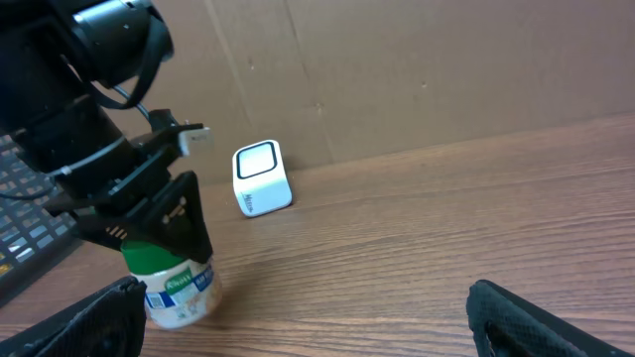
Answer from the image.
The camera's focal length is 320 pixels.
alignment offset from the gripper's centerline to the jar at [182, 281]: left 110 millimetres, then down 116 millimetres
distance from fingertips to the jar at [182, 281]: 206 millimetres
